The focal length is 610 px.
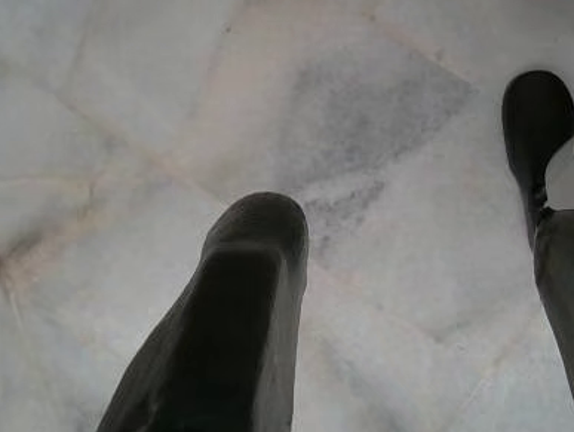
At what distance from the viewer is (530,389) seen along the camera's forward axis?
0.636 meters

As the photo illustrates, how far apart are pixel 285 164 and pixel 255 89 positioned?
8.6cm

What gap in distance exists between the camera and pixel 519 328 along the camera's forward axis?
2.050ft

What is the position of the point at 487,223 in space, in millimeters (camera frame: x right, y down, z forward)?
(208, 8, 612)

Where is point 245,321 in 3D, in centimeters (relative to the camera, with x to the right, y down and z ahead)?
(-0.4, 1.1, 6.7)

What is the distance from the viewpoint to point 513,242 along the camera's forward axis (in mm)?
610

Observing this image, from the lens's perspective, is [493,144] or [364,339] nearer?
[493,144]

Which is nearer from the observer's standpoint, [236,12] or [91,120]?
[236,12]

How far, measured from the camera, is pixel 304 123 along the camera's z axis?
642 millimetres

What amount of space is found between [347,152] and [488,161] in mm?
147

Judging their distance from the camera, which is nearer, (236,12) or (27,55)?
(236,12)

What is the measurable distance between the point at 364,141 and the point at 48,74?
371 millimetres

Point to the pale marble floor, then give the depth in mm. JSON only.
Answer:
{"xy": [183, 33], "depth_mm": 657}

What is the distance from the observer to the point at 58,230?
2.478 ft

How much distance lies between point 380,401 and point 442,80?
359 mm

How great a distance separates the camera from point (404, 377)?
672 millimetres

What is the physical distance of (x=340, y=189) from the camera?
647 mm

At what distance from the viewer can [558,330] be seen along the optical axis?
93 millimetres
